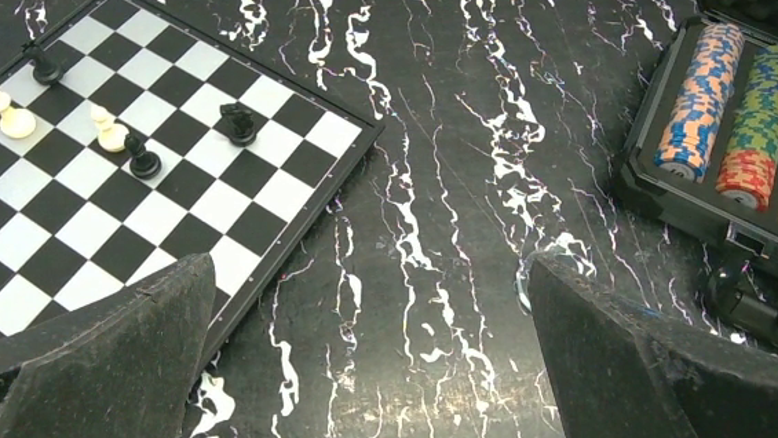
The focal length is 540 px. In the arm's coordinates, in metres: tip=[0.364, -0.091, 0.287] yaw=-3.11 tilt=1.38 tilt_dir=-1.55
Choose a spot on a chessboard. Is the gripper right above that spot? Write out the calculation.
Chessboard: pixel (53, 226)
Where the gripper would land: (344, 411)
Gap right in the image ≈ -0.228 m
Gap up in the image ≈ 0.125 m
Image right, in the arm's axes = (cos(yaw), sin(yaw)) = (cos(-3.11), sin(-3.11)) = (-1.000, -0.032)
Image up, in the arm's axes = (-sin(yaw), cos(yaw)) = (0.032, -1.000)
Move = gap right × image right + gap up × image up = -0.228 × (-1.000, -0.032) + 0.125 × (0.032, -1.000) = (0.232, -0.118) m
Goal = tip + move = (0.364, -0.091) + (0.232, -0.118) = (0.596, -0.209) m
Length of the move = √(0.232² + (-0.118)²) = 0.260 m
Lined up (within 0.02 m)? 0.260 ≥ 0.02, so no
